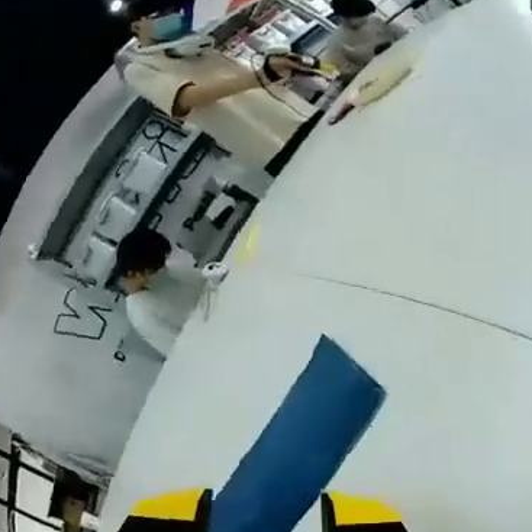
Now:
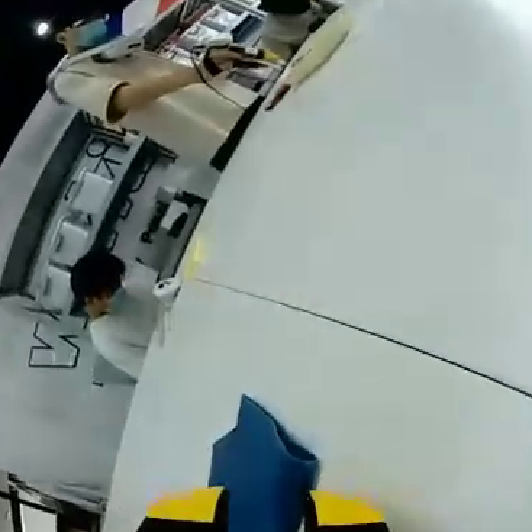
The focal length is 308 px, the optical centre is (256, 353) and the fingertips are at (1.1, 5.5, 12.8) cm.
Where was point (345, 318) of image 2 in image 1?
[399, 291]
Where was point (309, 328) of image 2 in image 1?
[361, 303]
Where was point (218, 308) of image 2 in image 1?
[266, 291]
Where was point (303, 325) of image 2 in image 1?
[355, 300]
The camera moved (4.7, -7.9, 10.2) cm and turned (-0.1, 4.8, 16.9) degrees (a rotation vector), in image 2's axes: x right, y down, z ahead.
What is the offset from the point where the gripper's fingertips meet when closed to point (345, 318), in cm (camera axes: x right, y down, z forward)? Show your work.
Same point in image 1: (399, 291)
Lens distortion: too large to triangulate
Depth by eye ≈ 15.0 cm
Right of the camera ≈ 4.5 cm
Down from the camera ≈ -1.8 cm
Offset = (right, down, depth) − fingertips = (4.5, -1.8, 15.0) − (1.1, 5.5, 12.8) = (3.4, -7.3, 2.2) cm
Is that point where the fingertips would close? no
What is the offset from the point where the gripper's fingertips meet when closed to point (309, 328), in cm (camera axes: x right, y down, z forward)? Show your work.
Same point in image 1: (361, 303)
Lens distortion: too large to triangulate
Depth by eye ≈ 17.7 cm
Right of the camera = (x − centre x) × depth / focal length = (309 − 256) × 17.7 / 308 = 3.0 cm
Down from the camera = (y − centre y) × depth / focal length = (328 − 353) × 17.7 / 308 = -1.4 cm
Offset = (right, down, depth) − fingertips = (3.0, -1.4, 17.7) − (1.1, 5.5, 12.8) = (1.9, -6.9, 4.9) cm
Is that point where the fingertips would close? no
